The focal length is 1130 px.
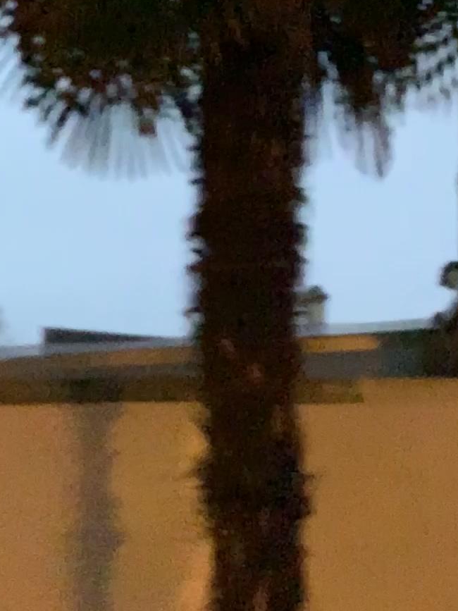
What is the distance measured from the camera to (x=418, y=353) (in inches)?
156

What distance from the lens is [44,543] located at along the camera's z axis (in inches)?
147

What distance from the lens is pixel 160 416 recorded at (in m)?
3.89

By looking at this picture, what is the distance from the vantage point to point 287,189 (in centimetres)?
330

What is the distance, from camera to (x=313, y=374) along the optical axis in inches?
131

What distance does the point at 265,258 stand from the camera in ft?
10.6

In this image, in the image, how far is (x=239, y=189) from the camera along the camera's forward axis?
3.31 m

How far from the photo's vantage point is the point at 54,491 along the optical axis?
3.78 meters

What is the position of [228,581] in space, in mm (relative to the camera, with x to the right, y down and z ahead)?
(1, 729, 3023)

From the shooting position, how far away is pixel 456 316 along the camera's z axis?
4.05m
